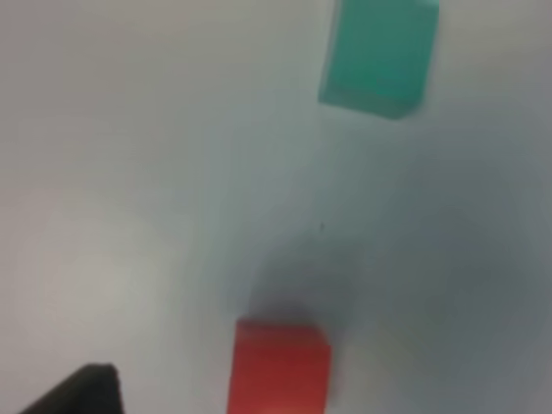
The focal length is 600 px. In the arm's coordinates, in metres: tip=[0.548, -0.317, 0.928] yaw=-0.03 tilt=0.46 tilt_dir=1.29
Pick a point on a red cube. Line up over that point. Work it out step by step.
Red cube: pixel (277, 382)
Going straight down, the gripper lands at: (266, 314)
Gap right in the picture ≈ 0.002 m
Gap up in the picture ≈ -0.024 m
Picture right, in the arm's axes = (cos(yaw), sin(yaw)) = (cos(-0.03), sin(-0.03)) = (1.000, -0.030)
Picture up, in the arm's axes = (-sin(yaw), cos(yaw)) = (0.030, 1.000)
Move = gap right × picture right + gap up × picture up = 0.002 × (1.000, -0.030) + (-0.024) × (0.030, 1.000) = (0.001, -0.024) m
Target = tip + move = (0.548, -0.317) + (0.001, -0.024) = (0.549, -0.341) m
Length of the move = √(0.001² + (-0.024)²) = 0.024 m
Lined up before moving (within 0.02 m)? 0.024 ≥ 0.02, so no
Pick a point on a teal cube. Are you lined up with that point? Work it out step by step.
Teal cube: pixel (380, 57)
Going straight down, the gripper lands at: (266, 314)
Gap right in the picture ≈ 0.042 m
Gap up in the picture ≈ 0.109 m
Picture right, in the arm's axes = (cos(yaw), sin(yaw)) = (cos(-0.03), sin(-0.03)) = (1.000, -0.030)
Picture up, in the arm's axes = (-sin(yaw), cos(yaw)) = (0.030, 1.000)
Move = gap right × picture right + gap up × picture up = 0.042 × (1.000, -0.030) + 0.109 × (0.030, 1.000) = (0.045, 0.108) m
Target = tip + move = (0.548, -0.317) + (0.045, 0.108) = (0.593, -0.209) m
Length of the move = √(0.045² + 0.108²) = 0.117 m
Lined up (within 0.02 m)? 0.117 ≥ 0.02, so no
